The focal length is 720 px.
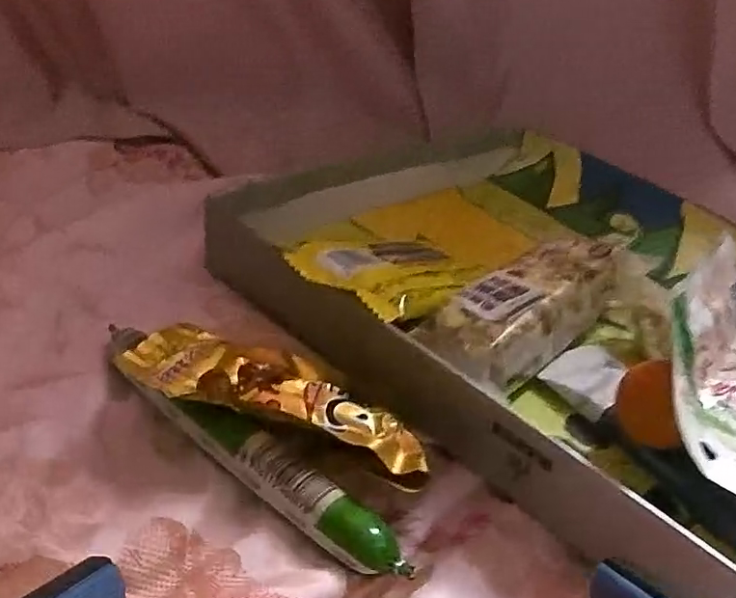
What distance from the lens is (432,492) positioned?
23.5cm

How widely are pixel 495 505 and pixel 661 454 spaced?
0.07m

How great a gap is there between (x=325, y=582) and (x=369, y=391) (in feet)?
0.28

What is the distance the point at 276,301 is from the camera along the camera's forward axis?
29.7 cm

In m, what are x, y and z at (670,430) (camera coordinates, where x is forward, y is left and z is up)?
(0.233, -0.106, -0.043)

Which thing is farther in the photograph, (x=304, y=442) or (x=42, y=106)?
(x=42, y=106)

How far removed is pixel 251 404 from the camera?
0.23 metres

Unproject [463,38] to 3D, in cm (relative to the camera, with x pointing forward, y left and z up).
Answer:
(50.1, -6.9, 19.1)

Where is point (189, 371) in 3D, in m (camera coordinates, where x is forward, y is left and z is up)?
(0.242, 0.061, -0.024)

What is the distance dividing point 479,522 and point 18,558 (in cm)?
14.7

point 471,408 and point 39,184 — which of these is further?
point 39,184

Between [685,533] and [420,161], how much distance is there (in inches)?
11.39

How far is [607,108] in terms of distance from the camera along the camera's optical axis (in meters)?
0.50

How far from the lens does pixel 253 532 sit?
0.21 metres

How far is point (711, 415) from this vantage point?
0.716 feet

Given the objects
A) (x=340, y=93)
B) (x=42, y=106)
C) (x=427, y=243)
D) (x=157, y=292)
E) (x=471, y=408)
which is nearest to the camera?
(x=471, y=408)

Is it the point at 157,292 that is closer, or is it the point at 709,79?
the point at 157,292

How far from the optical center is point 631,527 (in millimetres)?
194

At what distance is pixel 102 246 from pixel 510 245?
0.21 meters

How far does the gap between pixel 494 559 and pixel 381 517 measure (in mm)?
40

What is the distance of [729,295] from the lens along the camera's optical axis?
0.28 m

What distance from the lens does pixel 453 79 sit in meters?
0.52

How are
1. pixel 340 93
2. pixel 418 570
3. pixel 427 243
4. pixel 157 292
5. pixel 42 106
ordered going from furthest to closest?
pixel 340 93, pixel 42 106, pixel 427 243, pixel 157 292, pixel 418 570
